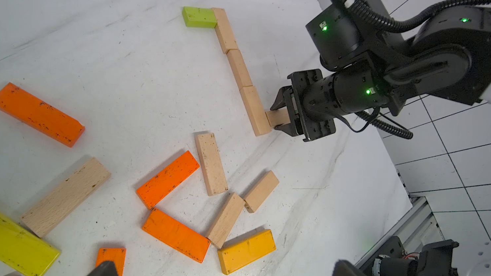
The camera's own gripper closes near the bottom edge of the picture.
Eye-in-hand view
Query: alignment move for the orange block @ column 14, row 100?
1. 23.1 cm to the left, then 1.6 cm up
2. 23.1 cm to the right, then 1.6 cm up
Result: 1
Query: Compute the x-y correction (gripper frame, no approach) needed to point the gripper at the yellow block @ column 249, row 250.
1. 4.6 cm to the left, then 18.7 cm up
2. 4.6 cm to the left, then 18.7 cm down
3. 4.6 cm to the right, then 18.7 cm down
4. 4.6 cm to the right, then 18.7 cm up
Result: 3
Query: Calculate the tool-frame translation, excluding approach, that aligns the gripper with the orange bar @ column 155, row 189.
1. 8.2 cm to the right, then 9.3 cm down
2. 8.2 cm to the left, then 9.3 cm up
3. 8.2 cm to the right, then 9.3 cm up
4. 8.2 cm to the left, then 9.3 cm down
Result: 4
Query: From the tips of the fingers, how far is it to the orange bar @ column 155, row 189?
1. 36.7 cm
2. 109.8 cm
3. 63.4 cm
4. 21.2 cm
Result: 4
